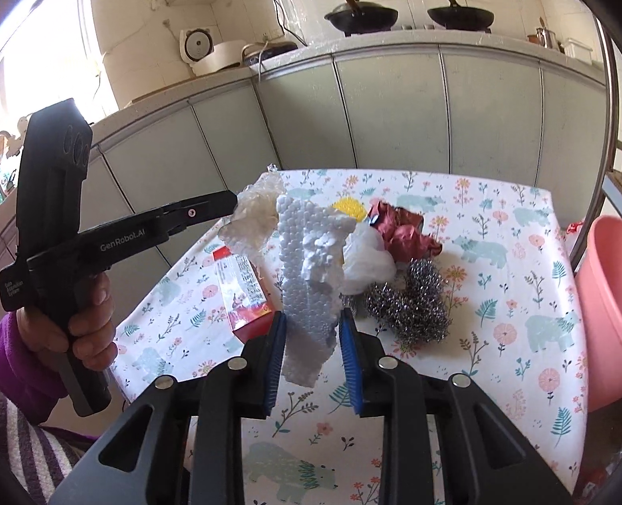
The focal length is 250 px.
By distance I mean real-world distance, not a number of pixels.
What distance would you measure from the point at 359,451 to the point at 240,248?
17.0 cm

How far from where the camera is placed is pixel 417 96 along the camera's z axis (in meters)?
0.689

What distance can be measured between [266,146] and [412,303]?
106.0 centimetres

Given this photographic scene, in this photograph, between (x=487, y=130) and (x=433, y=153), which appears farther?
(x=433, y=153)

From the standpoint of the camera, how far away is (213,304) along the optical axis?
0.260m

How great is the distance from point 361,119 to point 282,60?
407 millimetres

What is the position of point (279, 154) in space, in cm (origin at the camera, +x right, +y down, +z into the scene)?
(-15.0, -47.1, 111.1)

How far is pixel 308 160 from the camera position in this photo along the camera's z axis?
107.6 cm

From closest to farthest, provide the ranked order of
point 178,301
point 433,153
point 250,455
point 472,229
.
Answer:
point 250,455 → point 472,229 → point 178,301 → point 433,153

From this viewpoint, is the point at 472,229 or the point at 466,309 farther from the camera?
the point at 472,229

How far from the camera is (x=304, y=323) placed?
0.379 feet

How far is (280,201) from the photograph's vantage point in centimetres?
11.1

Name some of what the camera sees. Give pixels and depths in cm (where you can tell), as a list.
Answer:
- steel wool (411, 301): 16.2 cm
- red carton (242, 294): 22.5 cm
- clear plastic wrap (255, 209)

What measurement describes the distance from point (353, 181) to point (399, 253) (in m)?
0.208

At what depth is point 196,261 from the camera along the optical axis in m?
0.328

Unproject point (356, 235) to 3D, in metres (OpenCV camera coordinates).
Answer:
(0.035, -0.013, 0.185)

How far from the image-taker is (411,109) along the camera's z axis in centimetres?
73.6

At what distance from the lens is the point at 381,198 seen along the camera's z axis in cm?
33.0
